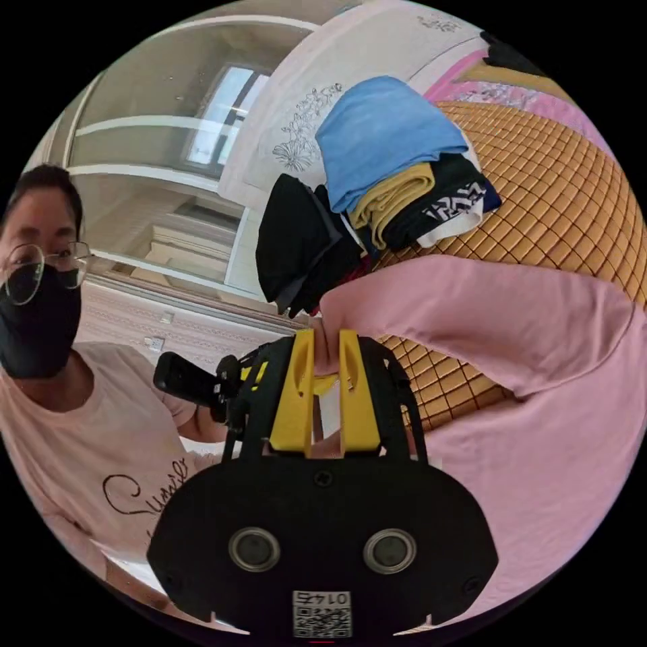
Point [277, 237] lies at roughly 36 cm from the camera.
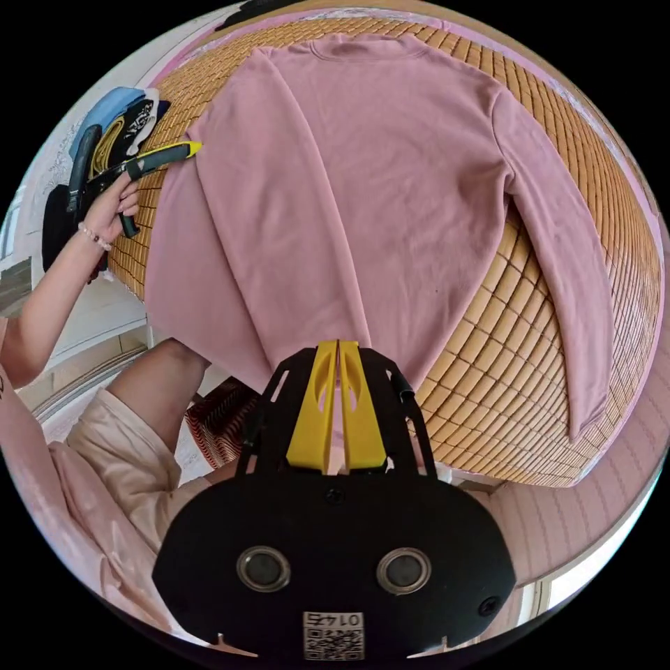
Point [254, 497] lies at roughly 4 cm from the camera.
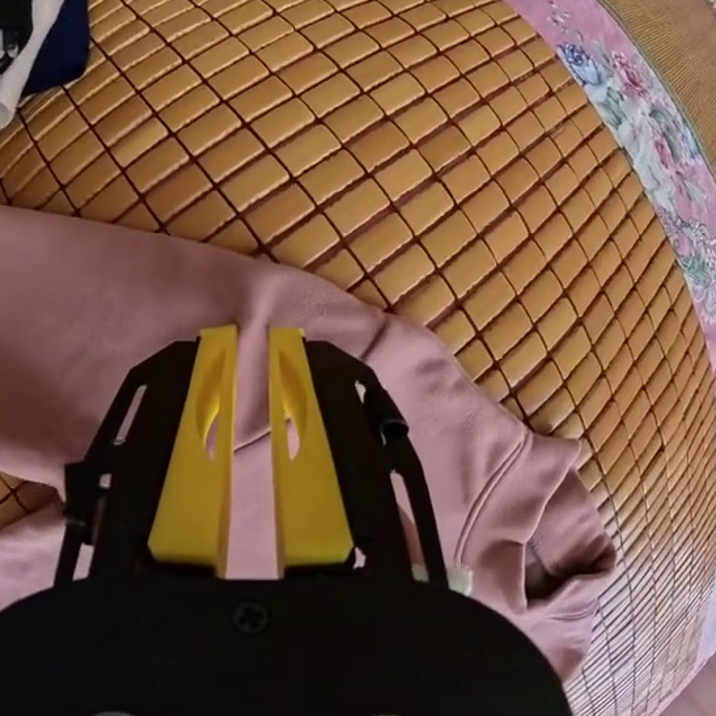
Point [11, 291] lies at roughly 14 cm from the camera.
